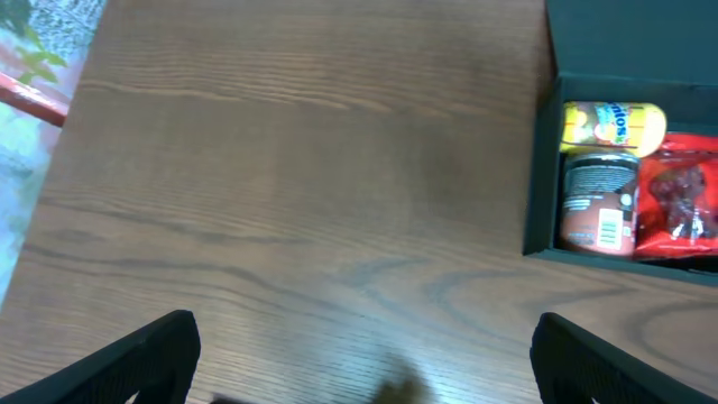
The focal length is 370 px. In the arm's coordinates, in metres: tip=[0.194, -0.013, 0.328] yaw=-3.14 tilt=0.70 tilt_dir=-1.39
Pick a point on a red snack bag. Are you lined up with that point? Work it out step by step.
Red snack bag: pixel (679, 170)
Spot straight below the gripper: (402, 298)
Offset right in the picture ~ 0.281 m
Offset up in the picture ~ 0.130 m
Picture right, in the arm's axes = (cos(yaw), sin(yaw)) = (cos(-3.14), sin(-3.14)) = (-1.000, -0.002)
Picture up, in the arm's axes = (-sin(yaw), cos(yaw)) = (0.002, -1.000)
Move = offset right * picture right + offset up * picture up = 0.281 * (-1.000, -0.002) + 0.130 * (0.002, -1.000) = (-0.281, -0.131) m
New position = tip + move = (0.194, -0.013) + (-0.281, -0.131) = (-0.087, -0.144) m
Distance to move = sqrt((-0.281)**2 + (-0.131)**2) = 0.310 m
Lined up (within 0.02 m)? 0.310 >= 0.02, so no
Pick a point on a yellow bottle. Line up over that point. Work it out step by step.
Yellow bottle: pixel (607, 125)
Spot straight below the gripper: (402, 298)
Offset right in the picture ~ 0.212 m
Offset up in the picture ~ 0.175 m
Picture right, in the arm's axes = (cos(yaw), sin(yaw)) = (cos(-3.14), sin(-3.14)) = (-1.000, -0.002)
Picture up, in the arm's axes = (-sin(yaw), cos(yaw)) = (0.002, -1.000)
Move = offset right * picture right + offset up * picture up = 0.212 * (-1.000, -0.002) + 0.175 * (0.002, -1.000) = (-0.212, -0.175) m
New position = tip + move = (0.194, -0.013) + (-0.212, -0.175) = (-0.018, -0.188) m
Distance to move = sqrt((-0.212)**2 + (-0.175)**2) = 0.275 m
Lined up before moving (within 0.02 m)? 0.275 >= 0.02, so no
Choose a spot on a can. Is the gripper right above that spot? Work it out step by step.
Can: pixel (601, 173)
Spot straight below the gripper: (402, 298)
Offset right in the picture ~ 0.196 m
Offset up in the picture ~ 0.121 m
Picture right, in the arm's axes = (cos(yaw), sin(yaw)) = (cos(-3.14), sin(-3.14)) = (-1.000, -0.002)
Picture up, in the arm's axes = (-sin(yaw), cos(yaw)) = (0.002, -1.000)
Move = offset right * picture right + offset up * picture up = 0.196 * (-1.000, -0.002) + 0.121 * (0.002, -1.000) = (-0.196, -0.121) m
New position = tip + move = (0.194, -0.013) + (-0.196, -0.121) = (-0.002, -0.134) m
Distance to move = sqrt((-0.196)**2 + (-0.121)**2) = 0.230 m
Lined up (within 0.02 m)? 0.230 >= 0.02, so no
